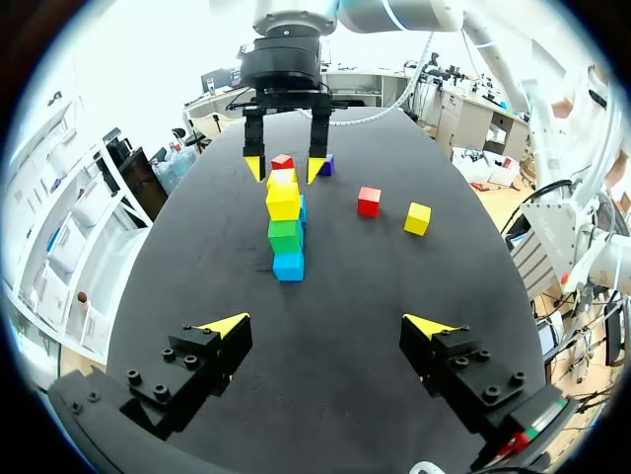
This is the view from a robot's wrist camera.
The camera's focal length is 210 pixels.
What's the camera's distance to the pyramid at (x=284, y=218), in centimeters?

22.4 centimeters

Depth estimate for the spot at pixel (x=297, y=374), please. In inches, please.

7.2 inches

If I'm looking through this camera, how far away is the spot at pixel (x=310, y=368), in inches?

7.3 inches

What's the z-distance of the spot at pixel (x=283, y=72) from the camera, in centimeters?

12.3 centimeters

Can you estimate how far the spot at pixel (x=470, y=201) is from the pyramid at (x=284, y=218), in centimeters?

34.0 centimeters

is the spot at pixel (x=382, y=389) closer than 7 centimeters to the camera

no

